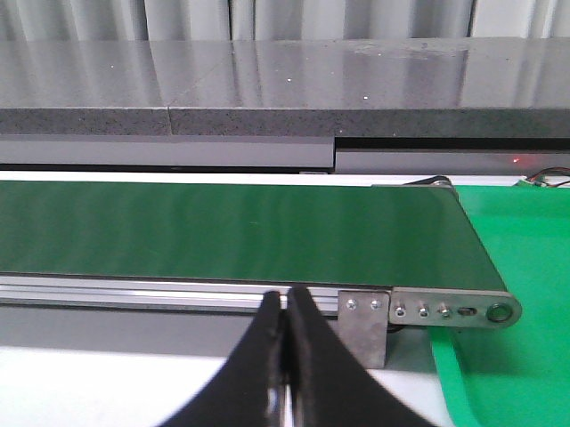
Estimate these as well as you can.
Measured from the camera, the green tray near (x=505, y=377) is 29.1 cm away.
To point right at the green tray near (x=505, y=377), I need to shift 14.5 cm to the right and 13.9 cm down.
The side of the gripper that the metal bracket near (x=362, y=310) is on is the right.
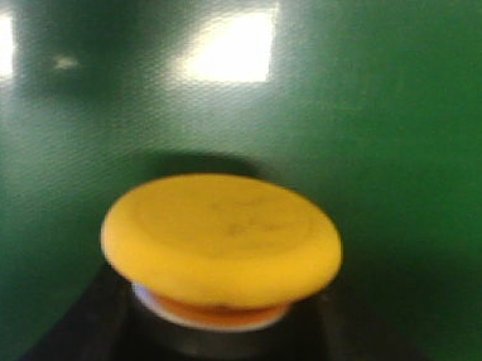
Measured from the camera, the round yellow-orange cap near (x=205, y=239) is 10.0 cm away.
To point right at the round yellow-orange cap near (x=205, y=239), I need to shift 0.1 cm to the left and 2.6 cm up.
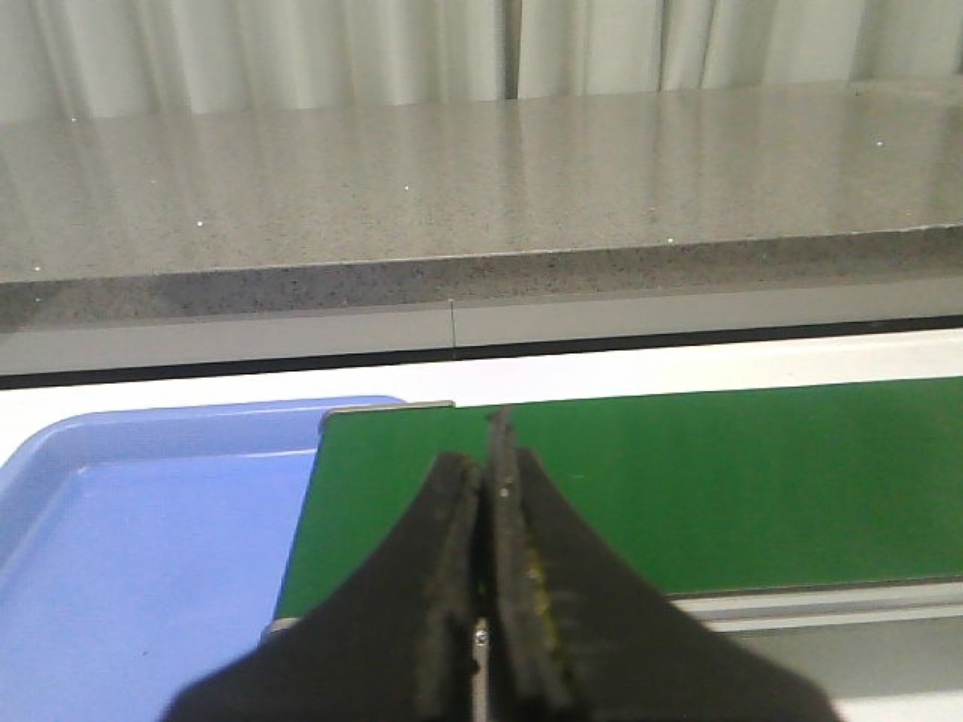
Measured from the camera, the green conveyor belt near (x=814, y=485) is 36.4 cm away.
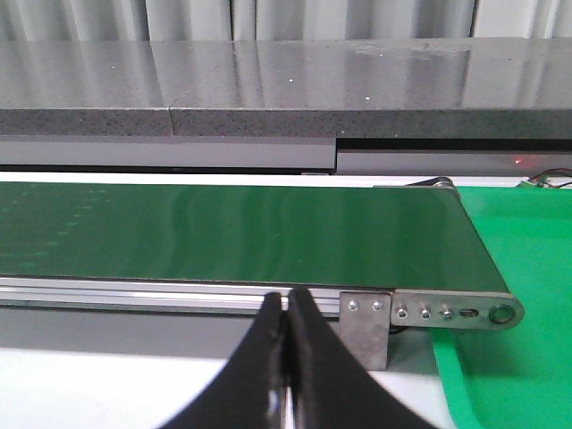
Measured from the camera, the green tray near (x=507, y=379) is 29.1 cm away.
